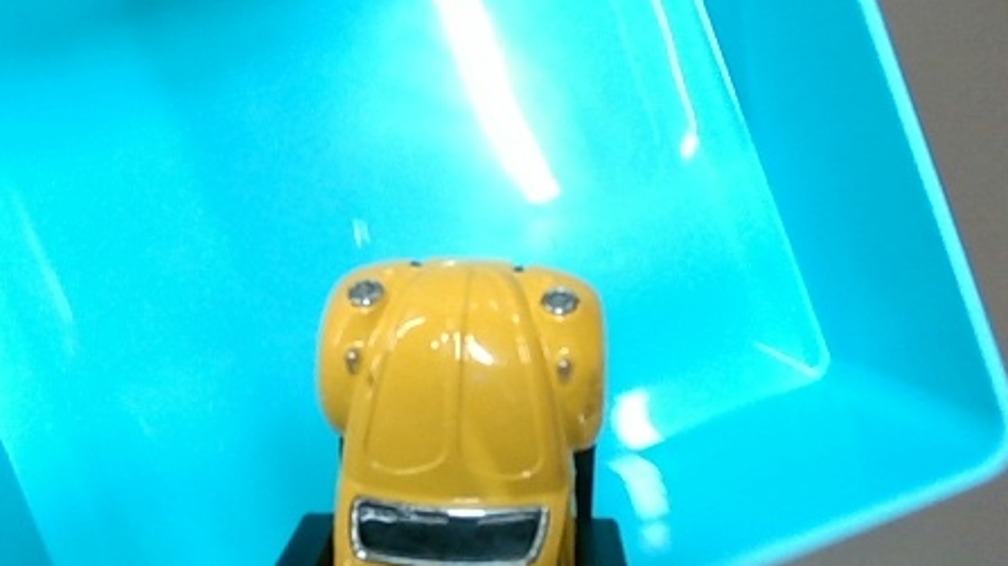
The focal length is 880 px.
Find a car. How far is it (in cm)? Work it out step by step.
Position in the image: (463, 368)
Endpoints: (334, 528), (576, 528)
Size in the image = 576 − 334 = 242 px
Physical size ≈ 3.8 cm
Distance from the camera = focal length × physical size / size in the image = 880 × 3.8 / 242 = 13.8 cm
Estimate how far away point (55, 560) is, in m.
0.322
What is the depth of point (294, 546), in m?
0.145
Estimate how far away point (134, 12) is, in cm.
31.2
